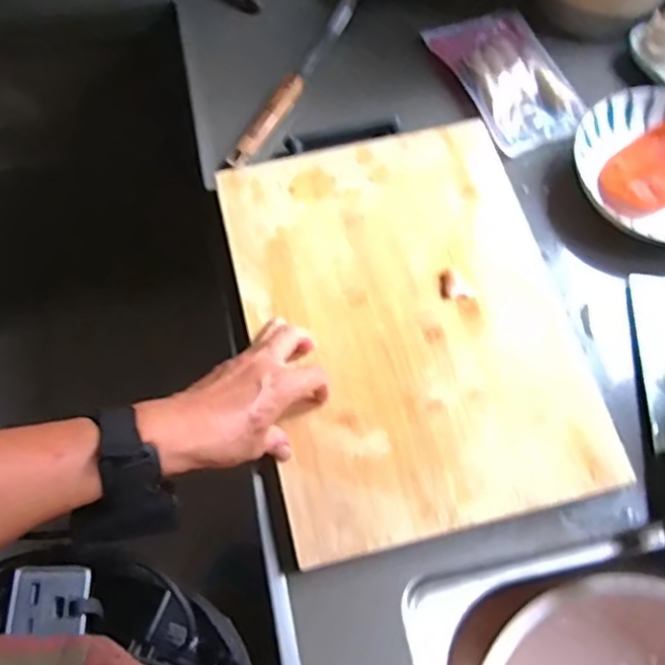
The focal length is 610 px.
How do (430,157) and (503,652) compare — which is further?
(430,157)

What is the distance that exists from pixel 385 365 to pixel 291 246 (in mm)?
141

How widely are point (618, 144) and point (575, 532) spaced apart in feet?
1.292

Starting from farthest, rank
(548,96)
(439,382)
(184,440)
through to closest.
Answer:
(548,96) → (439,382) → (184,440)

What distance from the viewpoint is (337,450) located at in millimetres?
500

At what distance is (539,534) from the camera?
513 millimetres

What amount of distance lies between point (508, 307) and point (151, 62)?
3.260 feet

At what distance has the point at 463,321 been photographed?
1.798ft

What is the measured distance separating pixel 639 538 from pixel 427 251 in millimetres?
311

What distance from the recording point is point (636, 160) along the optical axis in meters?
0.623

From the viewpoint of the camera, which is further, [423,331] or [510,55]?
[510,55]

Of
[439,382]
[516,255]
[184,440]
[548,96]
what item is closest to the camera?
[184,440]

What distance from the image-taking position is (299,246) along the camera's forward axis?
56.9cm

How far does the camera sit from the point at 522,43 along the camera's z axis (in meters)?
0.680

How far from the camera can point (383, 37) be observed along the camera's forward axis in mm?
692

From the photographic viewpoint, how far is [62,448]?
35.7 centimetres

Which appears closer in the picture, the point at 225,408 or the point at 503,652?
the point at 225,408

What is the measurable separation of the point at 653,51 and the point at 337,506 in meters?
0.600

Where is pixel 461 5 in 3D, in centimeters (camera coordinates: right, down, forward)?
(15.8, -39.9, 76.0)

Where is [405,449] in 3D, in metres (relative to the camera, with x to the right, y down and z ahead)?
(0.060, 0.096, 0.501)

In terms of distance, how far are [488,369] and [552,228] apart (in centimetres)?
18.8

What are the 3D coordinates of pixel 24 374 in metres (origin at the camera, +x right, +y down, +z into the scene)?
(-0.763, 0.106, 1.509)

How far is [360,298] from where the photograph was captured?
552mm
